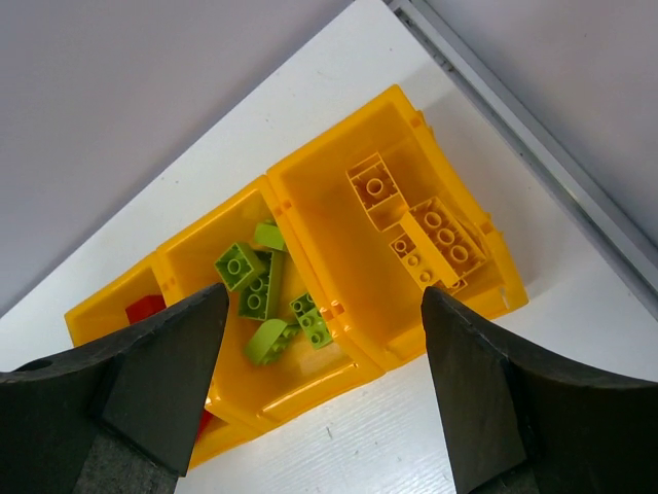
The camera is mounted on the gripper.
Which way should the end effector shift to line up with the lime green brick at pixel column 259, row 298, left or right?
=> The answer is left.
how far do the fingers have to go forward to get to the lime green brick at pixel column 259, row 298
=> Close to 11.2 centimetres.
